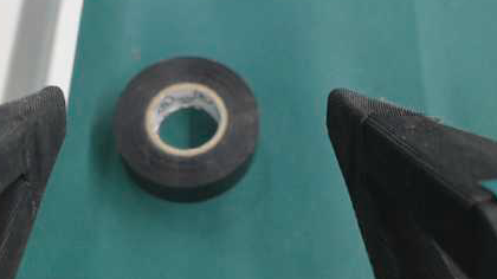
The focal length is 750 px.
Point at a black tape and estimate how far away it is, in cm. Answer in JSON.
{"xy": [180, 177], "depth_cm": 32.4}
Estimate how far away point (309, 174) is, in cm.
34.2
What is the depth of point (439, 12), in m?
0.385
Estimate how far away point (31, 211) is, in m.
0.145
